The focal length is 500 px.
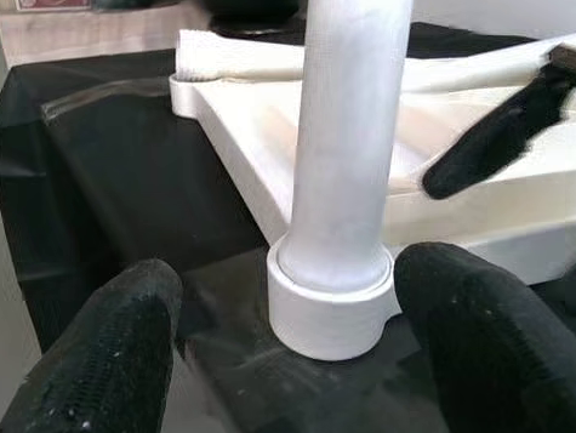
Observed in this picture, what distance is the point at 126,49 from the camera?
4.016 ft

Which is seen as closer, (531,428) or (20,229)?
(531,428)

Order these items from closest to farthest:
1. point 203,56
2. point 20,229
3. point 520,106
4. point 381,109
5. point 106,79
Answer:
point 381,109, point 520,106, point 203,56, point 106,79, point 20,229

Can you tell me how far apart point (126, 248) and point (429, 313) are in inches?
8.99

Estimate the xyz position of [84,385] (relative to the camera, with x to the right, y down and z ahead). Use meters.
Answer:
(-0.026, 0.022, 0.063)

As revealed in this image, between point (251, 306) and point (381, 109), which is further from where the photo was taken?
point (251, 306)

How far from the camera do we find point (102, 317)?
75 millimetres

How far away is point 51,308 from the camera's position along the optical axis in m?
0.828

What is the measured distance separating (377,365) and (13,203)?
685mm

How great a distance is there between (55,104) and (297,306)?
0.389m

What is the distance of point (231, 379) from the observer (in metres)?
0.208

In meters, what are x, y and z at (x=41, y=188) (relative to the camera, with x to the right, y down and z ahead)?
(-0.365, -0.041, 0.707)

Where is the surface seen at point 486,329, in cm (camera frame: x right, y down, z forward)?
(2.8, 1.6, 7.2)

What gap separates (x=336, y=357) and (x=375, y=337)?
0.020 m

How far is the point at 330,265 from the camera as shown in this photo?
0.203 meters

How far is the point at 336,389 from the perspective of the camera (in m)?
0.206

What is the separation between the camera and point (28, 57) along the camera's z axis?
1.093 metres

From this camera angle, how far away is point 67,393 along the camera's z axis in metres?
0.061

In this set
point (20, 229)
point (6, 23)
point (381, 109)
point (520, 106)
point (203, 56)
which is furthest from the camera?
point (6, 23)

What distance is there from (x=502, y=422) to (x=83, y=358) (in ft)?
0.190

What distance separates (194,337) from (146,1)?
1.230 metres

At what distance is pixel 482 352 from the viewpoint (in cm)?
7.3

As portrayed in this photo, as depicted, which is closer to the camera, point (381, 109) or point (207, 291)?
point (381, 109)
